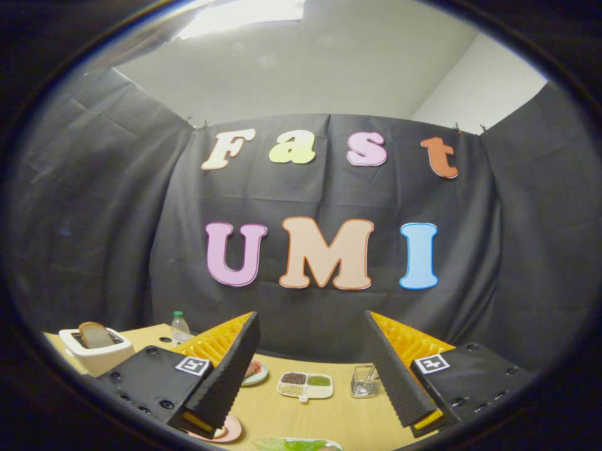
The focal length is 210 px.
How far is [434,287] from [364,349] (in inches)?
15.23

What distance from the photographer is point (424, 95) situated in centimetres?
142.8

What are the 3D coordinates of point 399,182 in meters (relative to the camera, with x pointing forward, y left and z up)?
(0.757, -0.400, 0.207)

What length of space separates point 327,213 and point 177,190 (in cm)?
77.9

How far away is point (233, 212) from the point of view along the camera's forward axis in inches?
33.14

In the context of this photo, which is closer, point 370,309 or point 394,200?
point 370,309

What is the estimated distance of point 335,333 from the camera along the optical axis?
66.0cm

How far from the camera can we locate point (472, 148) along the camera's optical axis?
73.7cm

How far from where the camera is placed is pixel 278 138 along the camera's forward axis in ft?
3.057

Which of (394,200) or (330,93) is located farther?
(330,93)

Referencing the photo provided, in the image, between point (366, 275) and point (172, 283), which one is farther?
point (172, 283)

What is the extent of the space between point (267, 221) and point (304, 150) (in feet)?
1.337

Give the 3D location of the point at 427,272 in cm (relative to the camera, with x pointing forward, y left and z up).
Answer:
(64.4, -47.2, -20.1)

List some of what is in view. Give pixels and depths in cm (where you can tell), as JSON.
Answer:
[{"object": "white divided dish", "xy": [305, 386], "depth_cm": 41.1}, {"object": "small clear glass holder", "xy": [365, 382]}, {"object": "pink round plate", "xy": [231, 432]}, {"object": "light wooden table", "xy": [342, 419]}, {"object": "leafy greens", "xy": [293, 445]}, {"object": "green cap", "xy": [178, 314], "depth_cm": 47.0}]

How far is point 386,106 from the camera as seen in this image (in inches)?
67.54

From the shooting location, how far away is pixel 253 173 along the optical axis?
887 millimetres

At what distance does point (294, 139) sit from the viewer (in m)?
0.918

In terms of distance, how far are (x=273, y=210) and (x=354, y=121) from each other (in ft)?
2.214
